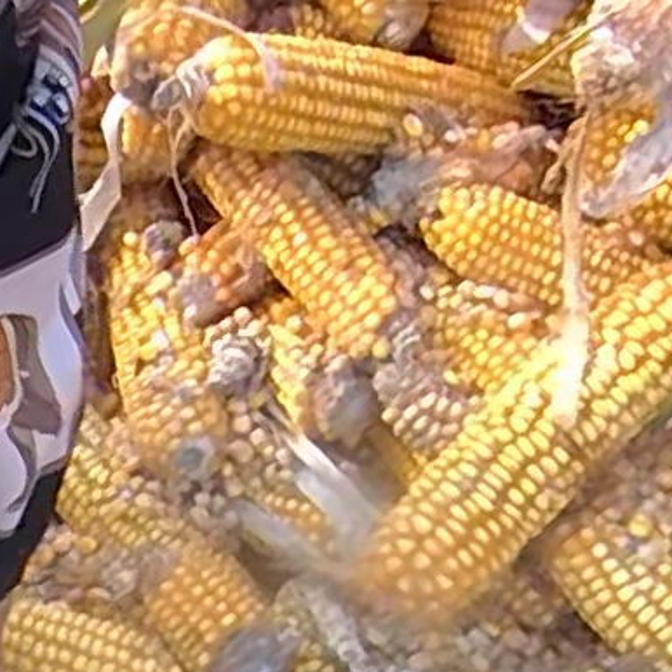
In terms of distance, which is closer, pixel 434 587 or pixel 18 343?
pixel 18 343

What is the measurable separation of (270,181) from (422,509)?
174mm

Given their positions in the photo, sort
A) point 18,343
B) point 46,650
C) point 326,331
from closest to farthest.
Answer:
point 18,343
point 46,650
point 326,331

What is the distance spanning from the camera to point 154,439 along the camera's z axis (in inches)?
20.17

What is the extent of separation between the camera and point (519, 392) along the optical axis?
0.455 meters

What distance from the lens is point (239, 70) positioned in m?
0.462

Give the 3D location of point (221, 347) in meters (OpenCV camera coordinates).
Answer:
(-0.056, 0.006, 0.539)

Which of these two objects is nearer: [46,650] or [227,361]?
[46,650]

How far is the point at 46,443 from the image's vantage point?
327mm

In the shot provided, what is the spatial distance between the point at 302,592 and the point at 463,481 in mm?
107

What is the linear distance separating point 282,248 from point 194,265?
0.195ft

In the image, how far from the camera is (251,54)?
46.2 centimetres

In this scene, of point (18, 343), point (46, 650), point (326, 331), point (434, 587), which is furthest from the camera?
point (326, 331)

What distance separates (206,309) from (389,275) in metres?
0.097

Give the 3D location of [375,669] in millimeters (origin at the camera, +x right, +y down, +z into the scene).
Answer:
(16, 143, 482)

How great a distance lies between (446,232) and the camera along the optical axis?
0.501m

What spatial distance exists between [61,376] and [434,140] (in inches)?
9.55

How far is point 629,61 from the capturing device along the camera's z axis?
0.419 metres

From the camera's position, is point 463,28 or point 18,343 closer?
point 18,343

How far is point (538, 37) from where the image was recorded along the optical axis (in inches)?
20.54

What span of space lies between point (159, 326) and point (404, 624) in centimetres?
18.4

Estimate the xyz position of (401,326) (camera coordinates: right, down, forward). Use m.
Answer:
(0.028, -0.004, 0.499)

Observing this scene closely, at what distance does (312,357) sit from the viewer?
52.3 cm
